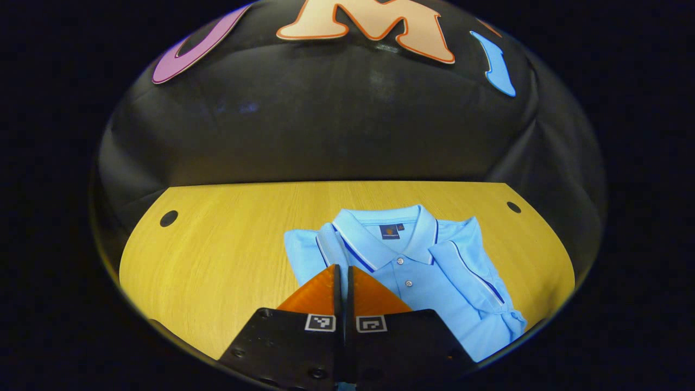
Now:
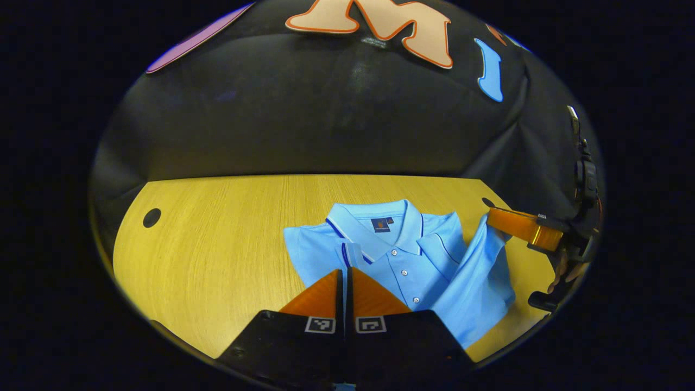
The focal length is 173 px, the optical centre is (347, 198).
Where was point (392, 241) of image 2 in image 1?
[400, 249]
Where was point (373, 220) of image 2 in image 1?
[382, 227]
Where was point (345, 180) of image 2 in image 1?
[357, 186]
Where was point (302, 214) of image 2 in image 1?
[308, 219]
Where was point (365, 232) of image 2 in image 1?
[371, 239]
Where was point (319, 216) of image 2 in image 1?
[325, 222]
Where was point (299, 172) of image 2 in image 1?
[312, 179]
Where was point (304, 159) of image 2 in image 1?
[315, 166]
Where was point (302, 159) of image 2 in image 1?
[313, 166]
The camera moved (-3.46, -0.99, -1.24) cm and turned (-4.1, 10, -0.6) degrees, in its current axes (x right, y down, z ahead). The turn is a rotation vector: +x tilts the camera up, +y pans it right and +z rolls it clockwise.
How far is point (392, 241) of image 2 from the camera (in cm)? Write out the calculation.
In image 1: (400, 249)
Lens distortion: too large to triangulate
Depth by eye: about 23.7 cm
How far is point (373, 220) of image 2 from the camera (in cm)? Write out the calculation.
In image 1: (382, 227)
Lens distortion: small
Corrected for the turn = (382, 227) rotated by (4.1, -10, 0.6) degrees = (351, 214)
Parallax in x = 351 - 373 = -22 px
Pixels from centre = 351 - 347 = 4 px
Depth = (focal length * move right - pixels from centre * move ahead) / parallax = (173 * (-3.46) - 4 * (-1.24)) / (-22) = (-598.58 - (-4.96)) / (-22) = -593.62 / (-22) = 27.0 cm
